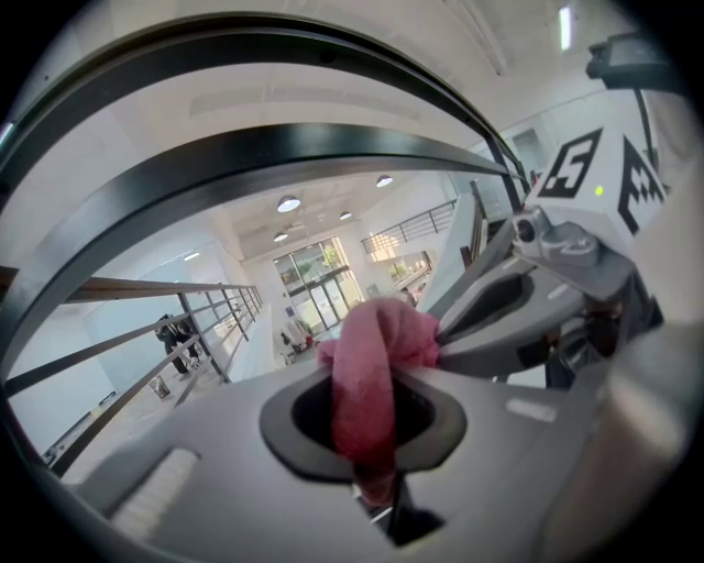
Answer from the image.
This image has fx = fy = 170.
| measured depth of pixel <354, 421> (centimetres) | 7.1 |
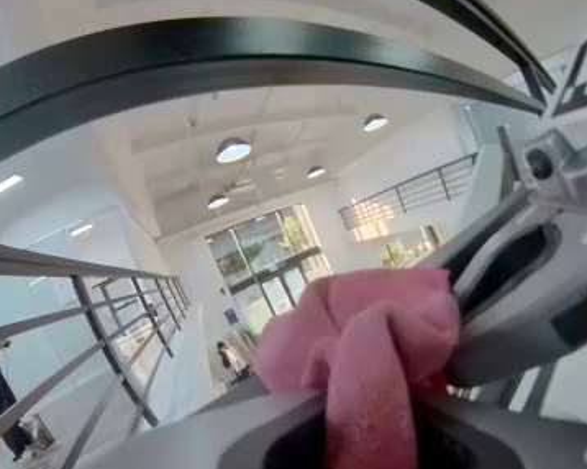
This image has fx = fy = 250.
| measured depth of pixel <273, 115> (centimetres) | 477.4 |
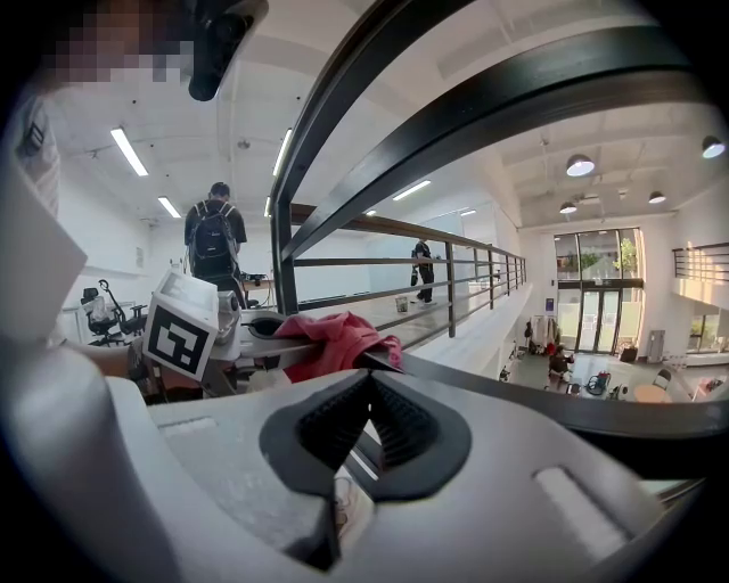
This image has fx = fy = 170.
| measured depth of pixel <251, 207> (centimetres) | 439.8 |
